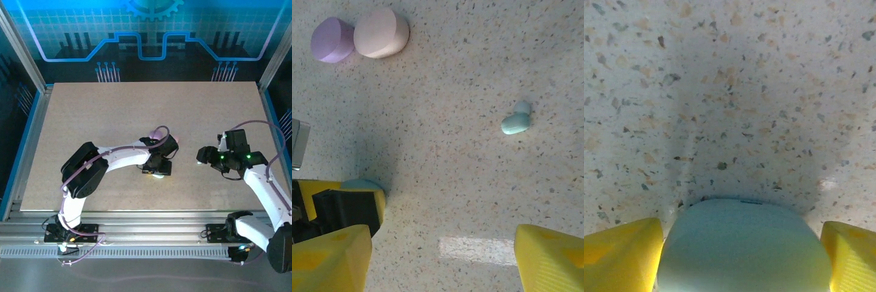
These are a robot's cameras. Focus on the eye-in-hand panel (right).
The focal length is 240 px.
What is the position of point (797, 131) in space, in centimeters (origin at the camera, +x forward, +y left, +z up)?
(9.0, -2.6, 0.6)

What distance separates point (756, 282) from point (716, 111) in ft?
0.19

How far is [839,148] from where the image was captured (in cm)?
9.3

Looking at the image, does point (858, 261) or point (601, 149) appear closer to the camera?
point (858, 261)

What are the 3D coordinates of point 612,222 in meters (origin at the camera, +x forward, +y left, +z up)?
(0.096, 0.047, -0.031)

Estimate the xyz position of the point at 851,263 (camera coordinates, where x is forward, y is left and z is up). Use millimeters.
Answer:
(67, -36, -34)

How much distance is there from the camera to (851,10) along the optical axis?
79mm

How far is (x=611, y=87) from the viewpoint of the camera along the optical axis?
0.08 m

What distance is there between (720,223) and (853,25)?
0.08 meters

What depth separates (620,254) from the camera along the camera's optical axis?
0.07 m

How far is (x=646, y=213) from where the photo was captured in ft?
0.31

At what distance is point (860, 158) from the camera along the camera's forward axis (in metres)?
0.10

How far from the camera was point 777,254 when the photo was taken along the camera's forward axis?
0.07m

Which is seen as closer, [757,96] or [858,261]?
[858,261]

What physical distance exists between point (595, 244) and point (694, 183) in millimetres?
37

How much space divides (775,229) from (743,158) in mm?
29

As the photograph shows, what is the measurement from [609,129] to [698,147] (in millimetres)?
32

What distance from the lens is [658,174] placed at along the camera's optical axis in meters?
0.09

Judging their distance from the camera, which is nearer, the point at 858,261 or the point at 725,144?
the point at 858,261

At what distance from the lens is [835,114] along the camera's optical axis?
0.292 ft

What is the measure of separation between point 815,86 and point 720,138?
39mm
